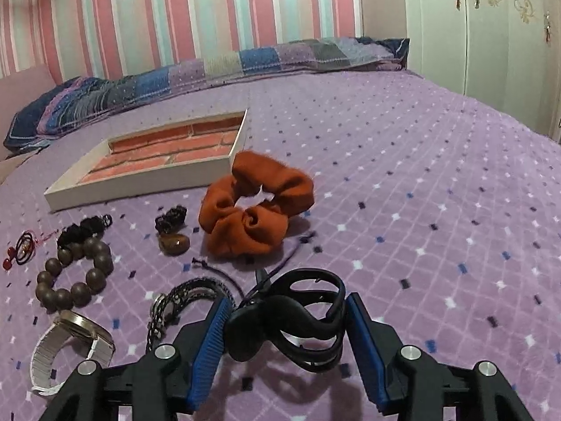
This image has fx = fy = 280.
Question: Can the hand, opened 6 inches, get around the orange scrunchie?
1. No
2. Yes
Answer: 2.

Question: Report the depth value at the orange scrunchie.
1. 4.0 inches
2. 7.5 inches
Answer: 2.

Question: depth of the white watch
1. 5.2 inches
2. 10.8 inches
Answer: 1.

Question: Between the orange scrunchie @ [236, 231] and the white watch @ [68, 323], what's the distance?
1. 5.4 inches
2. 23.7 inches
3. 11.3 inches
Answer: 1.

